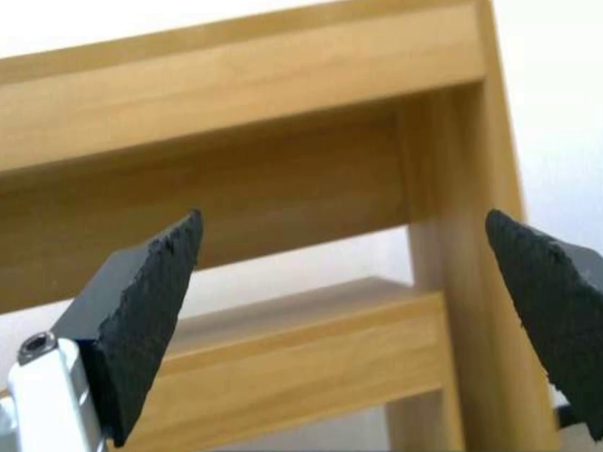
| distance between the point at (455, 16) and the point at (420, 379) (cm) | 34 |
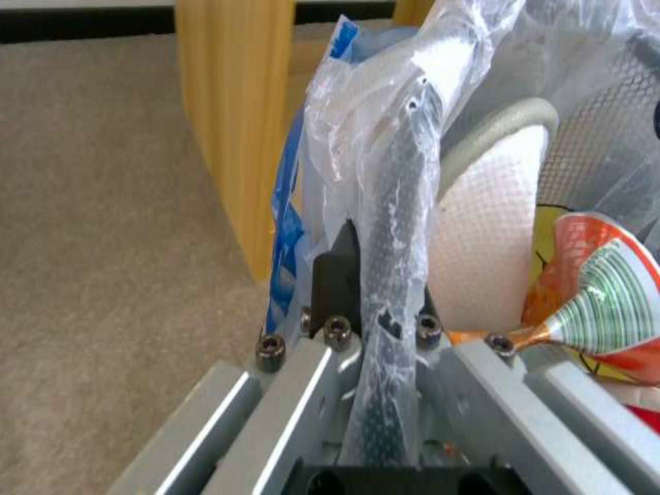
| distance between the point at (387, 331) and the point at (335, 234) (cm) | 5 |
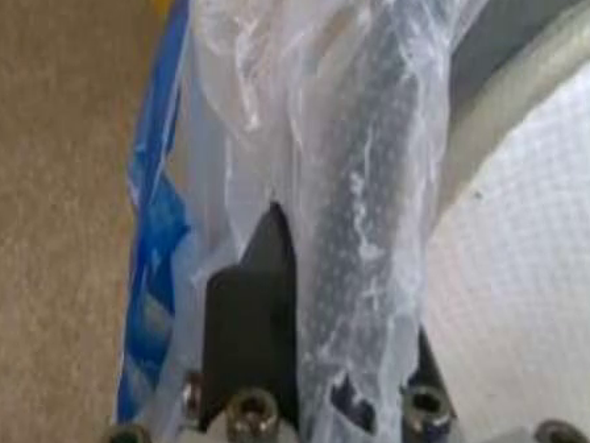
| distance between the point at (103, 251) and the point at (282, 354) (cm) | 41 |
